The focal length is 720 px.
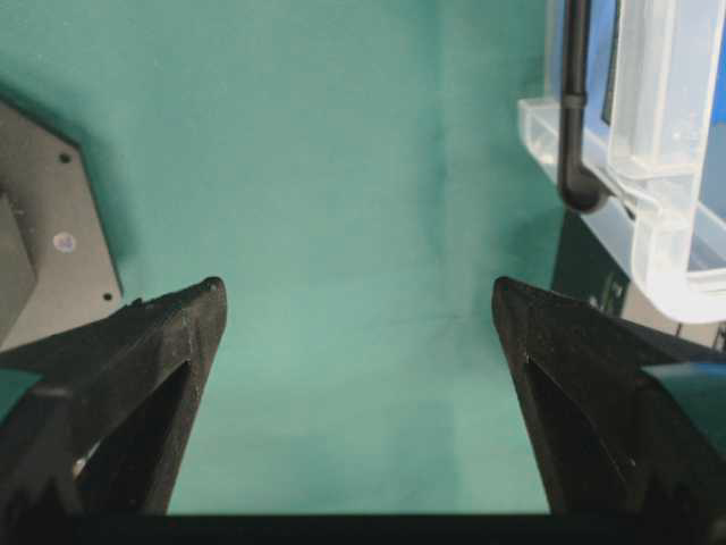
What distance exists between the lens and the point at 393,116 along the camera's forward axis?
0.376 metres

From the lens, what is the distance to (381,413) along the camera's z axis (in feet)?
1.563

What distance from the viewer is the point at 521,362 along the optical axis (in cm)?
14.4

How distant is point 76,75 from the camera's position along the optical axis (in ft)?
1.152

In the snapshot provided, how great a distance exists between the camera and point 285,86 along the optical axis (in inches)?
14.30

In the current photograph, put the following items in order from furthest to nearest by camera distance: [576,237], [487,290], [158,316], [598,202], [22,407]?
1. [487,290]
2. [576,237]
3. [598,202]
4. [158,316]
5. [22,407]

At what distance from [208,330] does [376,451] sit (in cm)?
36.1

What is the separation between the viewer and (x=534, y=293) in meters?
0.148

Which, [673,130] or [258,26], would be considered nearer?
[673,130]

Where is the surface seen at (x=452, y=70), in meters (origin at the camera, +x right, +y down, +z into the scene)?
(0.051, -0.100, 0.368)

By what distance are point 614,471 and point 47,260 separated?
33.0 cm

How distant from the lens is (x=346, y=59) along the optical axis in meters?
0.360

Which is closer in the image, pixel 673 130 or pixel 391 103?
pixel 673 130

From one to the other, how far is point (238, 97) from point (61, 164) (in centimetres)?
9.3

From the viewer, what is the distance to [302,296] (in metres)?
0.426

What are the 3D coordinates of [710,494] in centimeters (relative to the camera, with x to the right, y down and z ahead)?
(4.4, 2.8, 8.7)

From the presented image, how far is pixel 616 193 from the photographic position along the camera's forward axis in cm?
26.5

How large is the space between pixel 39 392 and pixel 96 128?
0.297 meters

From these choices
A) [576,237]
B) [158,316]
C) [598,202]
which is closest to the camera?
[158,316]

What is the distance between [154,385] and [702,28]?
0.181m

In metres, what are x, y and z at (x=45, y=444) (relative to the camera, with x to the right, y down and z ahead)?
(-0.038, 0.022, 0.089)

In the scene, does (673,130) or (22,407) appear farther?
(673,130)

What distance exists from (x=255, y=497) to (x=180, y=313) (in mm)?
402
